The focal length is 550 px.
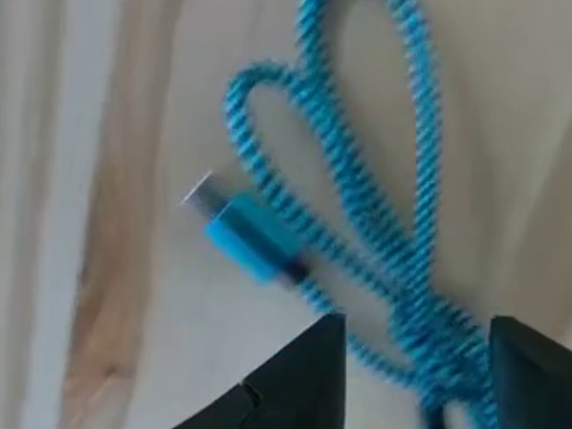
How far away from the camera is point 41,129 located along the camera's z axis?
115mm

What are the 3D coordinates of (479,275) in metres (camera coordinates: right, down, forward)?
(0.046, 0.014, 0.125)

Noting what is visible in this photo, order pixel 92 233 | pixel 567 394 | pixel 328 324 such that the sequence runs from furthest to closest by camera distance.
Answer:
1. pixel 92 233
2. pixel 328 324
3. pixel 567 394

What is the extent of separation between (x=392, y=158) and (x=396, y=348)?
1.84 inches

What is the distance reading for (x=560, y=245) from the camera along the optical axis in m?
0.123

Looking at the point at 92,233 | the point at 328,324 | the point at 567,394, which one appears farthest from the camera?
the point at 92,233

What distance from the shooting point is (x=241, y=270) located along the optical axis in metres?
0.124

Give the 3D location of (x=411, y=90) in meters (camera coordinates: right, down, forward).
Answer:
(0.026, -0.025, 0.112)

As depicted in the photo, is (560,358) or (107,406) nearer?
(560,358)

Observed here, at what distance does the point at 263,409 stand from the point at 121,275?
67 mm

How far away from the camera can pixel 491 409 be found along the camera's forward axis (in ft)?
0.437

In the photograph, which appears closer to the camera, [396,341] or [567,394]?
[567,394]

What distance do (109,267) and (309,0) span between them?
6.9 cm

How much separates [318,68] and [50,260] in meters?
0.069

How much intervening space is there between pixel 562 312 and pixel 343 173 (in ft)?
0.221

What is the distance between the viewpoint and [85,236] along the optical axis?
0.397 feet

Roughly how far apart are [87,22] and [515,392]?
0.326 ft

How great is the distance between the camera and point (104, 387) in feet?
0.433

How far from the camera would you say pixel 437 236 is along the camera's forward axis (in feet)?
0.400

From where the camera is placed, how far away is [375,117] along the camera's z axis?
4.48 inches

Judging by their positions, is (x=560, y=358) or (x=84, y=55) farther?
(x=84, y=55)

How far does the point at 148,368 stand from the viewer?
0.429 ft

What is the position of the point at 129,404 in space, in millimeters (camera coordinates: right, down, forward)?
(-36, 45, 134)
